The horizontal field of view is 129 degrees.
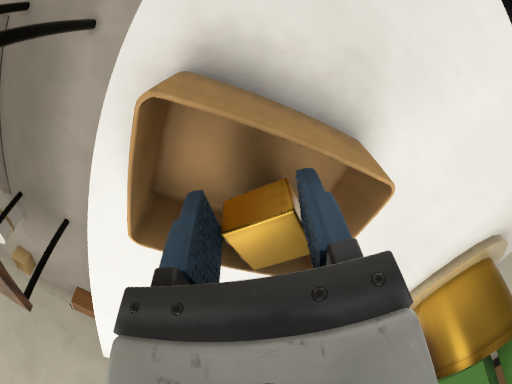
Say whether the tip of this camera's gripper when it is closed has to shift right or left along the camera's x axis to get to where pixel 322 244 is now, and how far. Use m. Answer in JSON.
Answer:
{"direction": "right", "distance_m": 0.024}

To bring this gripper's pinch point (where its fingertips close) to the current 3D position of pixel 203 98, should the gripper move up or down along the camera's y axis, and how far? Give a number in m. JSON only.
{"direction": "up", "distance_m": 0.049}

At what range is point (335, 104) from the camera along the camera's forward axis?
14.7cm

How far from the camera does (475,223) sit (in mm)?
254

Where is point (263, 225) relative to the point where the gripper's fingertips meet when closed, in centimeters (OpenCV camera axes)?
(0.5, 1.2, -0.1)

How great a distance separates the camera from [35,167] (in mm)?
963

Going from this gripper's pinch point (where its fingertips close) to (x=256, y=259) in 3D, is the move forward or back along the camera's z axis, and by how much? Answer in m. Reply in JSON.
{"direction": "forward", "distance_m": 0.021}

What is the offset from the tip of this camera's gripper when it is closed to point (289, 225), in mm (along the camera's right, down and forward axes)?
(20, 12, 0)

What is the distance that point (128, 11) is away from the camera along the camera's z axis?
57.9 cm

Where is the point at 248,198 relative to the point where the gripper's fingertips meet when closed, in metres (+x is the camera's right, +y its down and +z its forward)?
(-0.005, -0.003, 0.017)

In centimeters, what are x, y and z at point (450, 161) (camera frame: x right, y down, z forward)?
(20.7, -3.2, 17.8)

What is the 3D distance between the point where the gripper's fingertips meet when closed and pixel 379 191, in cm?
8.1

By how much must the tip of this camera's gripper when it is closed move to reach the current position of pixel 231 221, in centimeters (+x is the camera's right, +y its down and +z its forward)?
(-1.5, 1.1, 0.7)

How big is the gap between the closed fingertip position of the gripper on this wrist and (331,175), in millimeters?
84

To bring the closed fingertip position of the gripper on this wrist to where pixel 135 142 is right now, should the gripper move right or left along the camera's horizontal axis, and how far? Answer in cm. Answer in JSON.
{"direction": "left", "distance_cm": 5.8}

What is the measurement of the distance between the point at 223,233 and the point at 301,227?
0.154 feet

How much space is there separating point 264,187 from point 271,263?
2.15 inches

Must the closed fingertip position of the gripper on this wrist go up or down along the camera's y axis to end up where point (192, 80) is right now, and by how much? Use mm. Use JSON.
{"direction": "up", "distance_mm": 69}

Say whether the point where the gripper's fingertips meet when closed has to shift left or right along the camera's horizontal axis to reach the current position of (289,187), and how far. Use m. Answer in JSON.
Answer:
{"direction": "right", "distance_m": 0.021}

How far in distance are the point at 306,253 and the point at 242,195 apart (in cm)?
6.0
